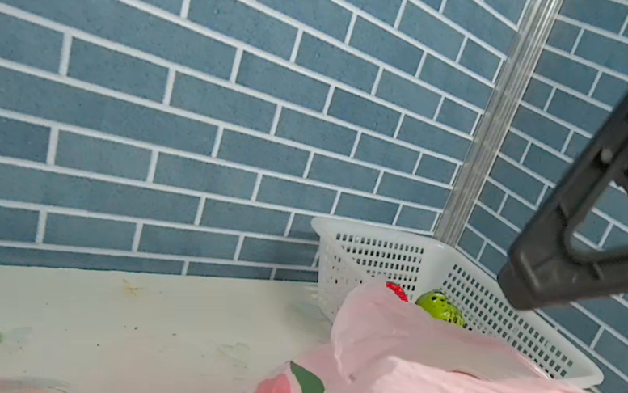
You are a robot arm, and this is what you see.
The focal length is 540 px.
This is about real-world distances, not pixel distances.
The distance from the point at (487,11) to the point at (145,314) is 23.1 in.
Looking at the point at (349,230) and the point at (151,13), the one further back is the point at (349,230).
Along the camera's viewing axis, the point at (161,81) is 25.1 in out.
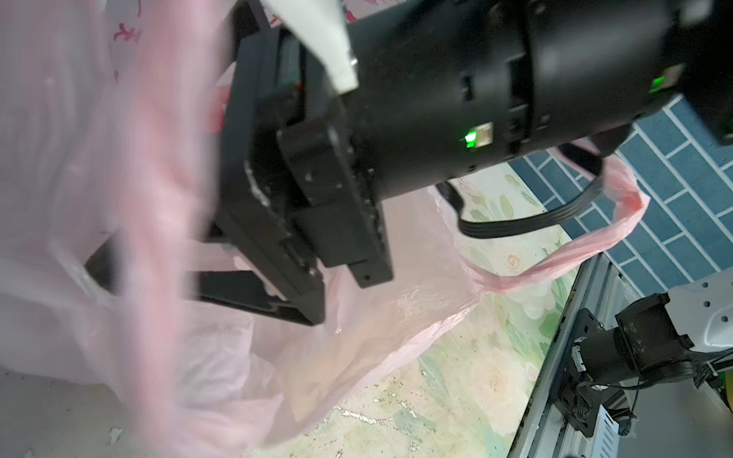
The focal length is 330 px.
The distance from the point at (575,405) to the point at (362,277) is 16.8 in.
Looking at the point at (327,153) and the point at (381,412), the one further back is the point at (381,412).
Along the camera's viewing axis, the point at (558,59) is 3.6 in out.
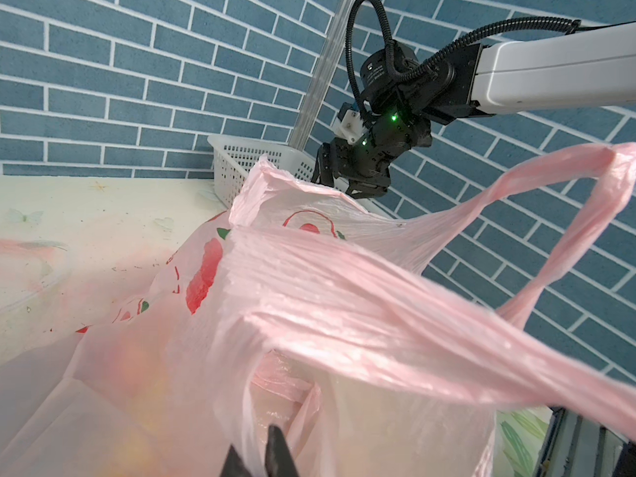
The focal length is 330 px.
The distance from the point at (239,33) to the point at (62,17) is 12.1 in.
Looking at the point at (62,17) and the point at (239,33), the one further back is the point at (239,33).
Along the camera's viewing axis, the point at (216,189) is 25.7 in out.
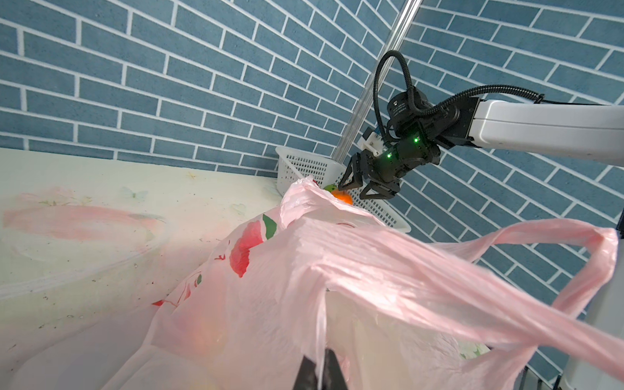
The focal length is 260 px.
The distance from the point at (120,249) to the point at (503,144) is 21.6 in.
Looking at the point at (563,0) and the point at (104,278), the one further back is the point at (563,0).
Along the camera's viewing axis, the point at (120,249) is 14.3 in out.
